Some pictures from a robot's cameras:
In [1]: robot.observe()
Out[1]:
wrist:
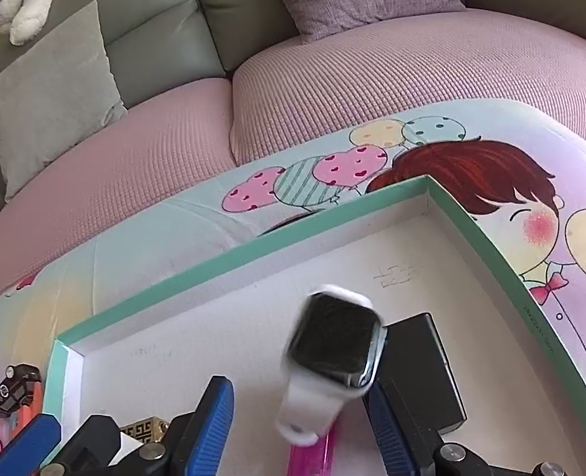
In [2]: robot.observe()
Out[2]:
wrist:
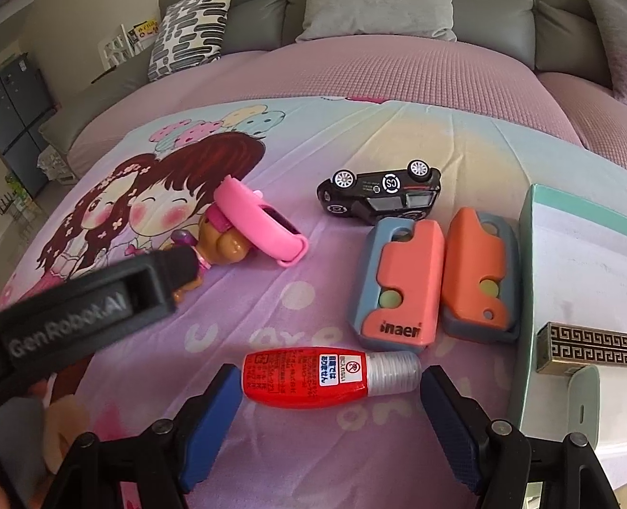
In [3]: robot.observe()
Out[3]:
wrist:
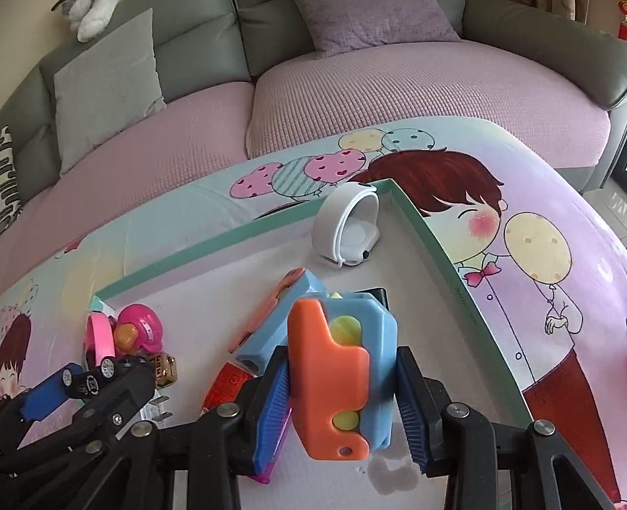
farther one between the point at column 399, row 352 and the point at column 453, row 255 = the point at column 453, row 255
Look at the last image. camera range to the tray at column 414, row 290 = 190mm
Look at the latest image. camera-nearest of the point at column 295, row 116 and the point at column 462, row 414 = the point at column 462, row 414
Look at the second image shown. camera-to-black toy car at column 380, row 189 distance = 158mm
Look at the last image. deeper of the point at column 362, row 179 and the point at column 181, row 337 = the point at column 362, row 179
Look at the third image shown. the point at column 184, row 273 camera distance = 239mm
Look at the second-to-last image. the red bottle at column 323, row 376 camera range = 110mm
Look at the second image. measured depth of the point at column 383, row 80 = 359mm
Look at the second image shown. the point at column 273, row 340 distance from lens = 145mm
